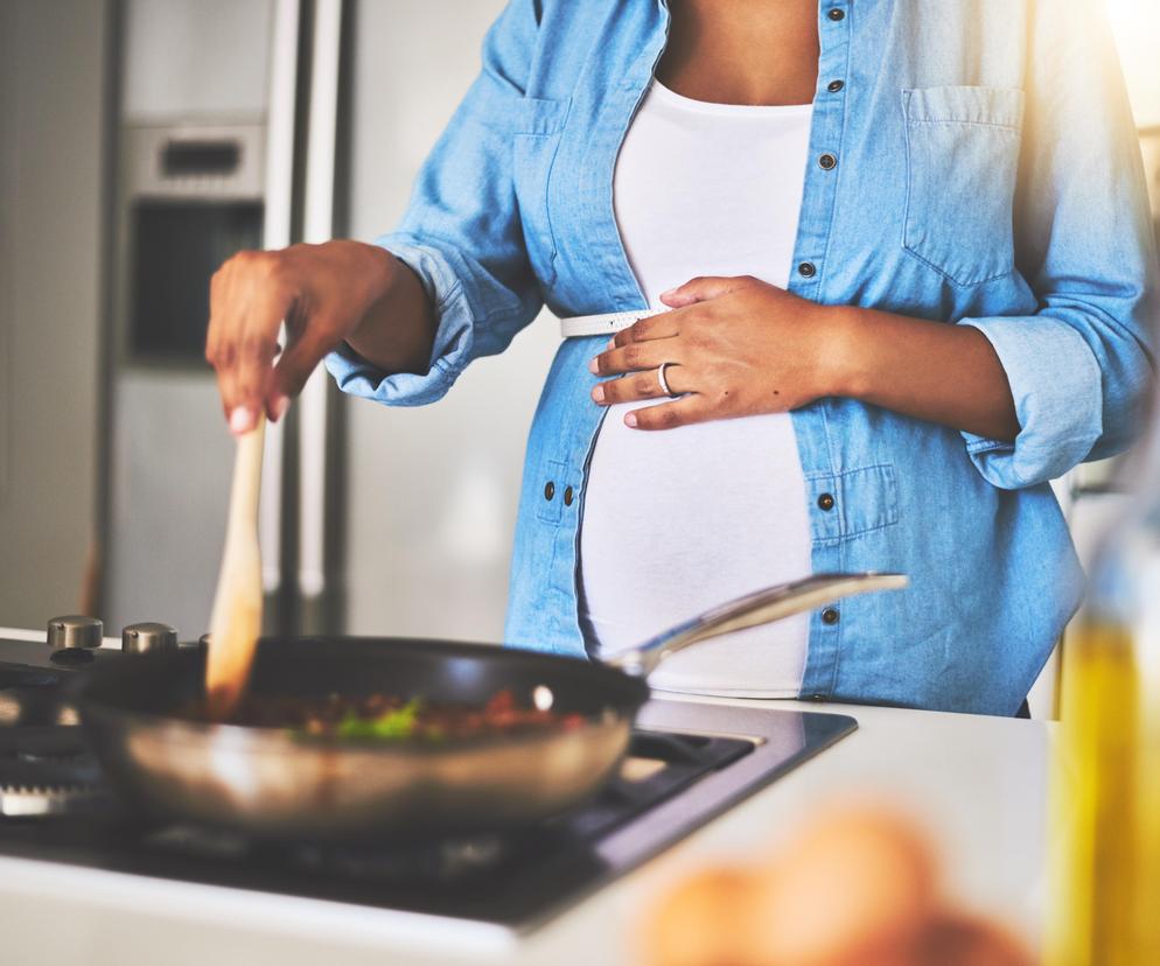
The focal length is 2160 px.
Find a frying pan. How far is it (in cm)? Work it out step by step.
Pixel: (379, 767)
Edge pixels: (105, 767), (905, 580)
Span in the image = √((905 - 105)² + (767 - 580)²) = 822 px
True span ≈ 37.8 cm
Distance from the camera = focal length × true span / span in the image = 2160 × 37.8 / 822 = 99.3 cm
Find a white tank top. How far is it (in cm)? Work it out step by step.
Pixel: (711, 469)
Edge pixels: (692, 688), (711, 105)
Span in the image = √((711 - 692)² + (688 - 105)²) = 583 px
True span ≈ 47.5 cm
Distance from the camera = focal length × true span / span in the image = 2160 × 47.5 / 583 = 176.0 cm
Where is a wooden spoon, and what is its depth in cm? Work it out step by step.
Pixel: (236, 585)
Edge pixels: (219, 720), (259, 419)
Span in the image = √((259 - 219)² + (720 - 419)²) = 304 px
True span ≈ 16.1 cm
Distance from the camera = focal length × true span / span in the image = 2160 × 16.1 / 304 = 114.4 cm
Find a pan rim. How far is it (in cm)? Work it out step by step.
Pixel: (363, 747)
Edge pixels: (78, 709), (648, 695)
Span in the image = √((648 - 78)² + (709 - 695)²) = 570 px
True span ≈ 25.9 cm
Distance from the camera = focal length × true span / span in the image = 2160 × 25.9 / 570 = 98.1 cm
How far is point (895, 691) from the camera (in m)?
1.716
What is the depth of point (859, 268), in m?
1.742
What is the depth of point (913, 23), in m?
1.796
